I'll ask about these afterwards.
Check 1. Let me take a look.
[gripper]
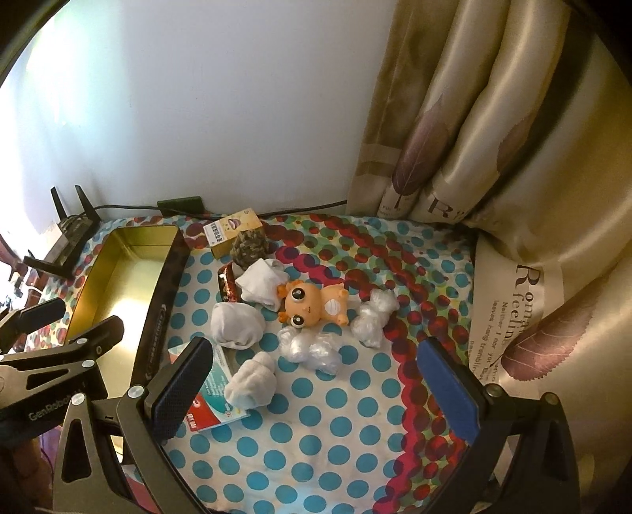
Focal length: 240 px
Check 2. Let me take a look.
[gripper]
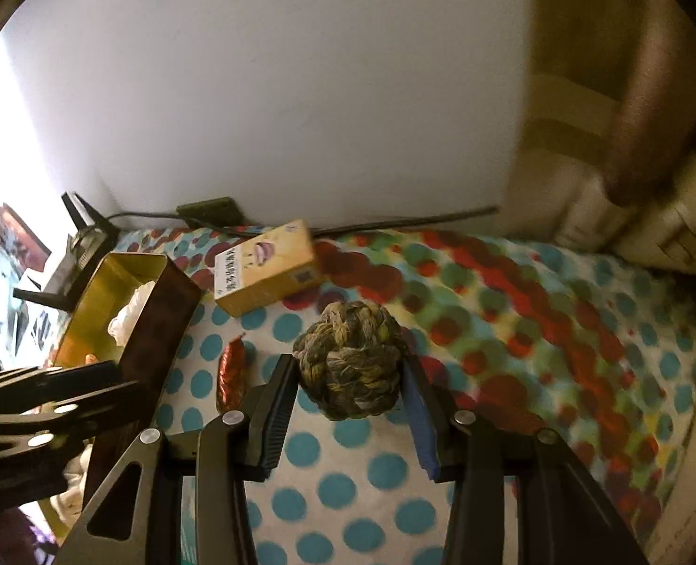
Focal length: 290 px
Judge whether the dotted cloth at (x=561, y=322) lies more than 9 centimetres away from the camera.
Yes.
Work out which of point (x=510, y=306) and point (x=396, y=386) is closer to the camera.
point (x=396, y=386)
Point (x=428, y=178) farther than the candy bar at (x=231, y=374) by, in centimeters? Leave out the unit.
3.0
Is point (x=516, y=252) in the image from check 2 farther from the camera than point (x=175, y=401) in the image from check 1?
Yes.
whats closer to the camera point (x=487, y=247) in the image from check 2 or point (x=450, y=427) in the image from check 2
point (x=450, y=427) in the image from check 2
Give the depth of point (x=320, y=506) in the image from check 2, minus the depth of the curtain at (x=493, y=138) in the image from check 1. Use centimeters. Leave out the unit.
-5.3
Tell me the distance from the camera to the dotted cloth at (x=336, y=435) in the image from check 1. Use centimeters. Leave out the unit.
21.7
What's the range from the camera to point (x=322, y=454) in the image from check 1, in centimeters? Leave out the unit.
20.4
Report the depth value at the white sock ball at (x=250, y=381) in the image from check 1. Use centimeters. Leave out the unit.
20.6
